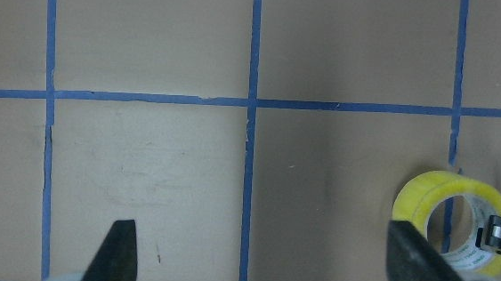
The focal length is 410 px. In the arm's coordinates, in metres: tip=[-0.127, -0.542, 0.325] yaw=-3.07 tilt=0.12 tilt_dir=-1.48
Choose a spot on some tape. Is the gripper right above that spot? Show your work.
Tape: pixel (431, 188)
Spot straight below the gripper: (240, 131)
Error right in the picture: about 0.200 m
Error up in the picture: about -0.058 m
Picture right, in the arm's axes = (cos(yaw), sin(yaw)) = (cos(-3.07), sin(-3.07)) = (-0.997, -0.072)
Picture up, in the arm's axes = (-sin(yaw), cos(yaw)) = (0.072, -0.997)
Move = error right * picture right + error up * picture up = 0.200 * (-0.997, -0.072) + (-0.058) * (0.072, -0.997) = (-0.204, 0.043) m
New position = tip + move = (-0.127, -0.542) + (-0.204, 0.043) = (-0.331, -0.499) m
Length of the move = sqrt((-0.204)^2 + 0.043^2) = 0.208 m
Lined up (within 0.02 m)? 0.208 >= 0.02, so no
